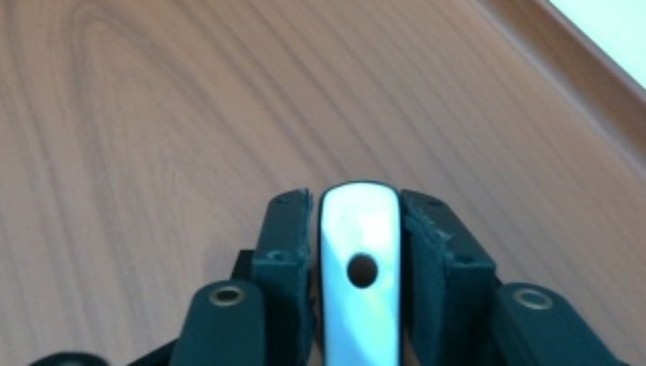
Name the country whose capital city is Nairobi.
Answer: Nairobi is the capital of Kenya.
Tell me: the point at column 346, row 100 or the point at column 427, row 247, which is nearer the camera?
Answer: point at column 427, row 247
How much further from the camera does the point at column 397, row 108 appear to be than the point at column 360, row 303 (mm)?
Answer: 52
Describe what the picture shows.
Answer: A black gripper holds a shiny, pale blue-white object with a rounded end and a dark round spot, above a brown wood-grain surface.
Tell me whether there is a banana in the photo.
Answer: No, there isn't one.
